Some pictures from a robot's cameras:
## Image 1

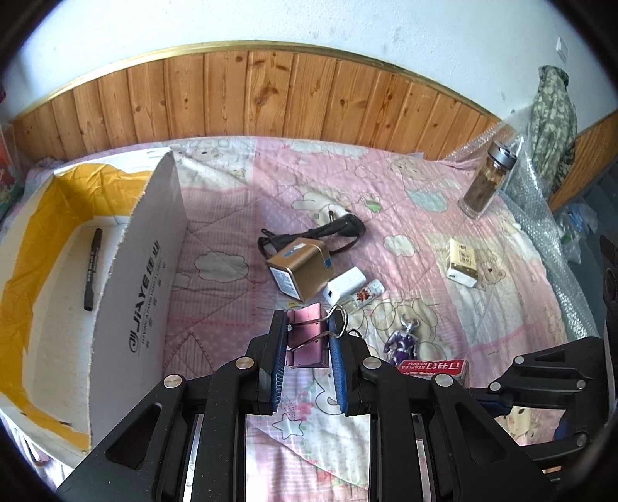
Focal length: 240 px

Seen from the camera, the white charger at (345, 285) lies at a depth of 25.0 cm.
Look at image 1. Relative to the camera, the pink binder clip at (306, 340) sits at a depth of 11.3 cm.
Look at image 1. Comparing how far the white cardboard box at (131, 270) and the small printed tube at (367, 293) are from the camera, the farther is the small printed tube.
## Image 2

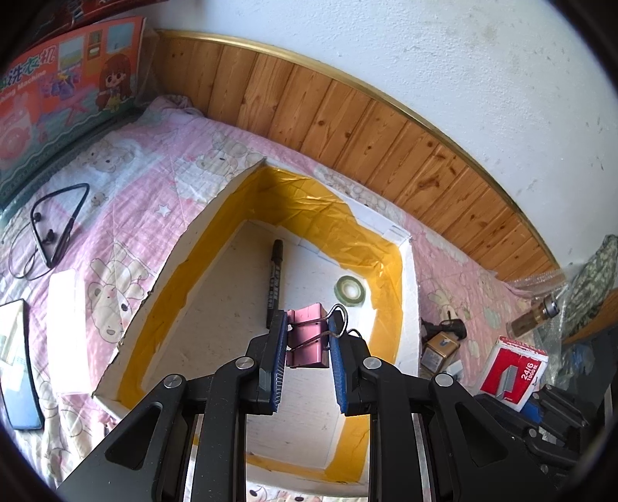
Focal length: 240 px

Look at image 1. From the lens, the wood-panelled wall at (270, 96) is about 41.2 cm away.
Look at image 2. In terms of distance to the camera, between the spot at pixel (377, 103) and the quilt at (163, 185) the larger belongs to the spot at pixel (377, 103).
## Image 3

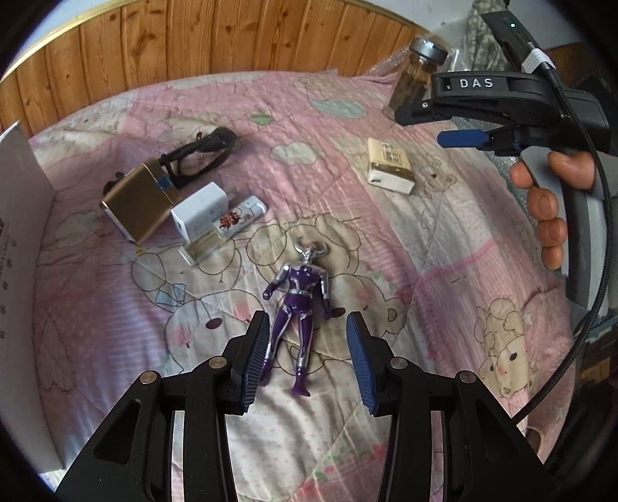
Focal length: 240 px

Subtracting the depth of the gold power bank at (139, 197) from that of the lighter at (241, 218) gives 4.9 cm.
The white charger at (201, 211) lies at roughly 15.9 cm from the camera.
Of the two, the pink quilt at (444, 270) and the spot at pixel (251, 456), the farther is the pink quilt at (444, 270).
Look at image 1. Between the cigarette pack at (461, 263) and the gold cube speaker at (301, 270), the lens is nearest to the gold cube speaker.
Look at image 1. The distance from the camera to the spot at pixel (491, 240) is 39.6 cm.
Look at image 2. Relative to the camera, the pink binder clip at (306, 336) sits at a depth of 10.9 cm.
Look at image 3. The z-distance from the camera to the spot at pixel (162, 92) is 28.9 cm.
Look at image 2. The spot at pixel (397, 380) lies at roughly 6.7 cm from the camera.
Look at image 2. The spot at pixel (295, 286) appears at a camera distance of 32.2 cm.
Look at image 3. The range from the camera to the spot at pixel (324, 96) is 35.8 cm.
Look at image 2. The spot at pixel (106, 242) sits 23.8 cm from the camera.
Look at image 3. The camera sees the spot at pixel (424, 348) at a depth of 16.2 cm.
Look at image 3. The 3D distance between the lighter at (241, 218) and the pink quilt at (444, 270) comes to 19.5 cm.
